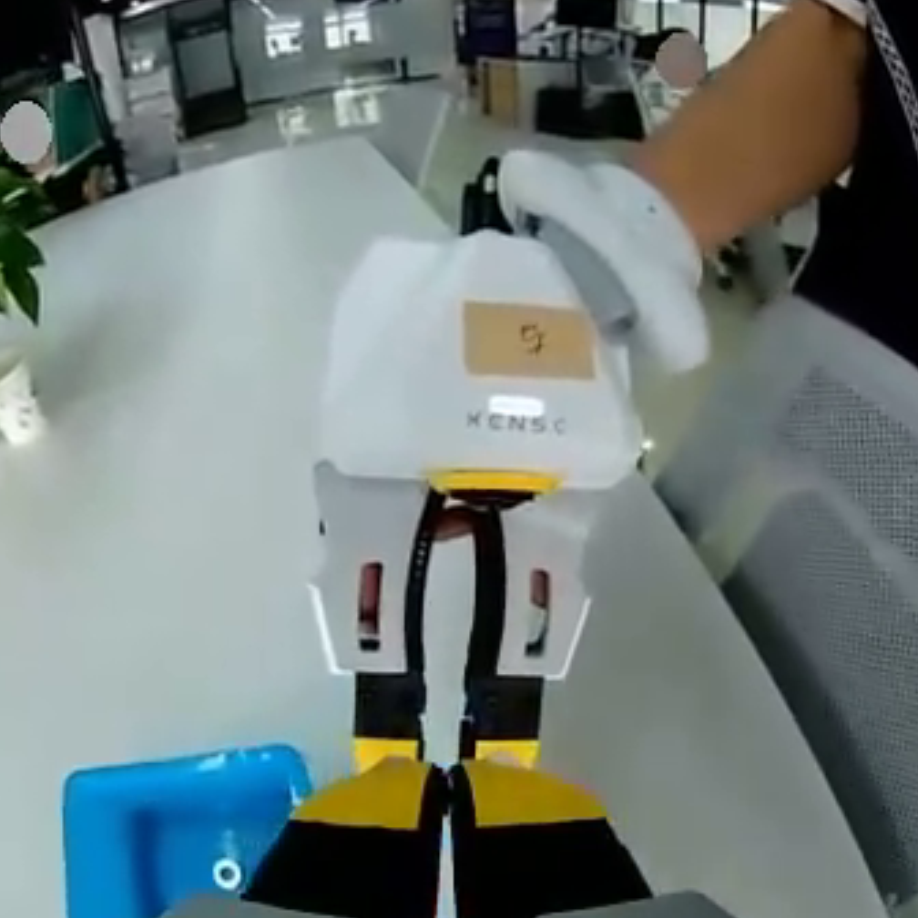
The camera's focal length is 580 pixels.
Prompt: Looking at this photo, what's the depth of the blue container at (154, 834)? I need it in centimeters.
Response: approx. 23.0 cm

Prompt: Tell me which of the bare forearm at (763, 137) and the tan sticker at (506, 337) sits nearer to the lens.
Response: the tan sticker

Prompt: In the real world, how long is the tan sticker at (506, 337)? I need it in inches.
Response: approx. 1.0 in

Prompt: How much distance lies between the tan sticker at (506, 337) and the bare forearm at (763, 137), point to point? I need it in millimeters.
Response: approx. 213 mm

